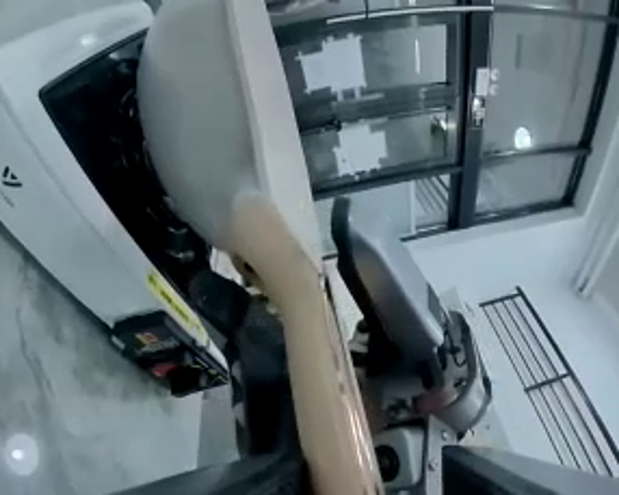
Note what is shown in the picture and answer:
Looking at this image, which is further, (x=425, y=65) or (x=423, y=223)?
(x=423, y=223)

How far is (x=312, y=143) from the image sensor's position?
119.63 inches

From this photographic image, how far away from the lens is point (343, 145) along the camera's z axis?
3.038m

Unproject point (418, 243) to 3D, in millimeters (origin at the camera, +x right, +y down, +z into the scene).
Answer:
(1177, -64, 3431)

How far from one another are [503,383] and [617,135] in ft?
9.482

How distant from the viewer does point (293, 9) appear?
2252 millimetres

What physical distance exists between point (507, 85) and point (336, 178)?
1.865 meters

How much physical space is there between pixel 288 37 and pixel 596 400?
454.7cm

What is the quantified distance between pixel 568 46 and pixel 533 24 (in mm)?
445

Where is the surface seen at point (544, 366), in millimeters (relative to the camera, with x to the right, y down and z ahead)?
(2594, 1306, 2888)

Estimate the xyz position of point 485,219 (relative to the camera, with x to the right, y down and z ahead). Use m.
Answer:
(1.958, -0.363, 3.345)

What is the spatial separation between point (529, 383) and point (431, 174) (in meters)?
2.538

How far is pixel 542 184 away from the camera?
308.4 centimetres

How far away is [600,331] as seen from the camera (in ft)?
9.238

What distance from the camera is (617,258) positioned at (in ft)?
8.994

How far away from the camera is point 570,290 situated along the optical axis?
10.933 ft

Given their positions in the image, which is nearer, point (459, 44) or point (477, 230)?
point (459, 44)

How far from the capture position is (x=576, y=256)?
10.582ft

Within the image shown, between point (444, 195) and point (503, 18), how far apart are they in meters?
1.802

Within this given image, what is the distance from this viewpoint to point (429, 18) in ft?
7.533
